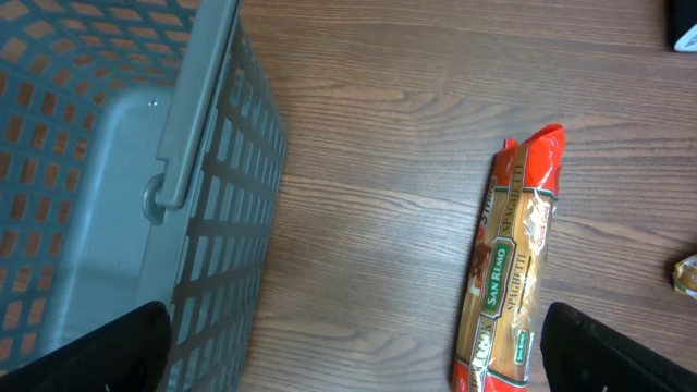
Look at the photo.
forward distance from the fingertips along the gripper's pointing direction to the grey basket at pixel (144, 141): 0.36 m
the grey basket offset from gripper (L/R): left by 0.26 m
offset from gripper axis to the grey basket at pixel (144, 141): left by 0.26 m and down by 0.06 m
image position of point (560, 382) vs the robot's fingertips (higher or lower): lower
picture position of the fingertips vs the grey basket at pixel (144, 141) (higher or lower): lower
